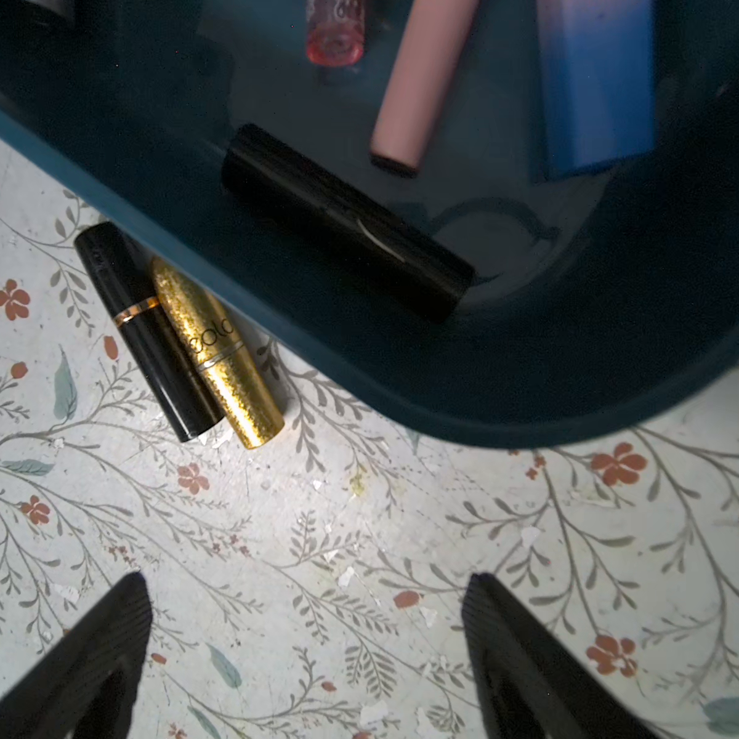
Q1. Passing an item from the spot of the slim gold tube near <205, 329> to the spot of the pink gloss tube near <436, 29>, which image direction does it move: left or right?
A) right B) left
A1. A

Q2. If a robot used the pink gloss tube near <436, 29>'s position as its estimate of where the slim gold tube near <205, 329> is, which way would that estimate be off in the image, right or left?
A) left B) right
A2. B

